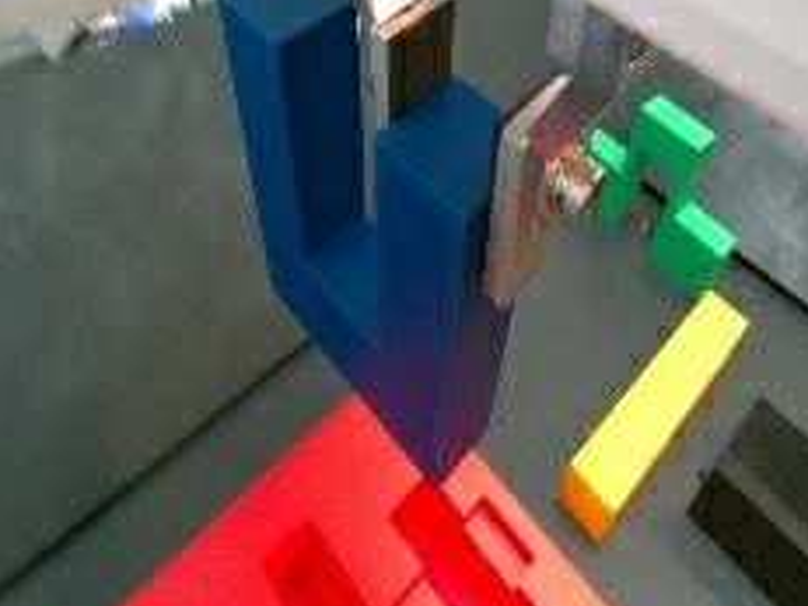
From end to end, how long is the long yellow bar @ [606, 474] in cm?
20.2 cm.
